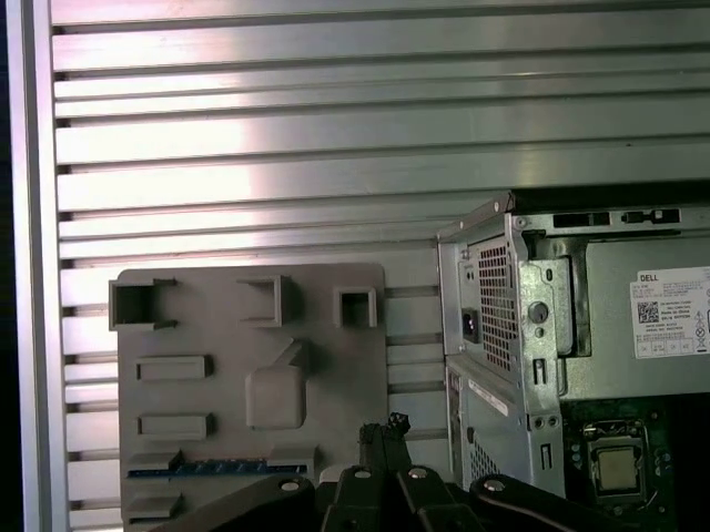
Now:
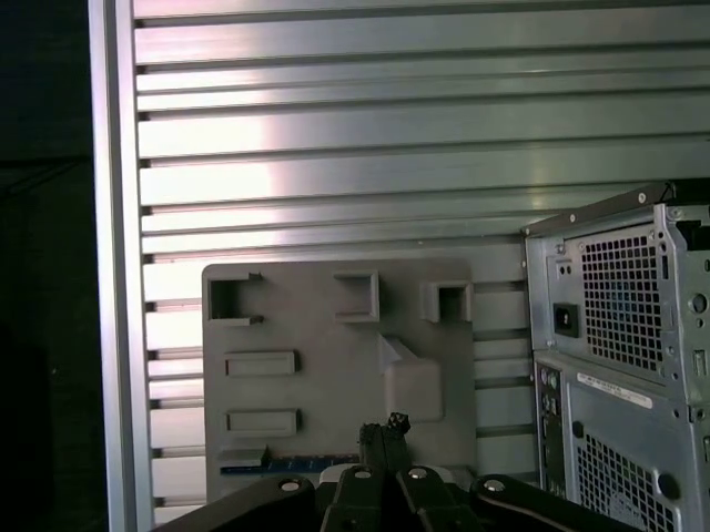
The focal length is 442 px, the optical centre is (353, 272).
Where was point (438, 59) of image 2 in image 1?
[355, 65]
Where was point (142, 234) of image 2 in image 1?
[60, 239]
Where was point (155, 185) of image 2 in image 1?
[75, 191]
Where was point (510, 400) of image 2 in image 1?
[430, 404]
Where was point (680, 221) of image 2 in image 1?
[525, 230]
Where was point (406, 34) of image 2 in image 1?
[323, 40]
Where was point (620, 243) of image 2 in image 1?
[499, 250]
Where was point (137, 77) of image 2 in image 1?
[55, 83]
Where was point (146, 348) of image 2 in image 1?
[64, 353]
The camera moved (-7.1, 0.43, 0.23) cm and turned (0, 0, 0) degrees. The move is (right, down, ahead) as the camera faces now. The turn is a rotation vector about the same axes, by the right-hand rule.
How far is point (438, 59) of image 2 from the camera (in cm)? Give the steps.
In image 1: (355, 65)
Lens distortion: small
With the camera's turn undone = (355, 65) rotated by (0, 0, 0) degrees = (355, 65)
Disparity in x = 355 - 438 = -83 px
Pixels from centre = 355 - 353 = 2 px
Depth = (focal length · move right - pixels from centre · move ahead) / disparity = (442 · (-7.1) - 2 · 0.23) / (-83) = (-3138.2 - 0.46) / (-83) = -3138.66 / (-83) = 37.8 cm
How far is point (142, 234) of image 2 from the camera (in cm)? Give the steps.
In image 1: (60, 239)
Lens distortion: small
With the camera's turn undone = (60, 239) rotated by (0, 0, 0) degrees = (60, 239)
Disparity in x = 60 - 142 = -82 px
Pixels from centre = 60 - 353 = -293 px
Depth = (focal length · move right - pixels from centre · move ahead) / disparity = (442 · (-7.1) - (-293) · 0.23) / (-82) = (-3138.2 - (-67.39)) / (-82) = -3070.81 / (-82) = 37.4 cm
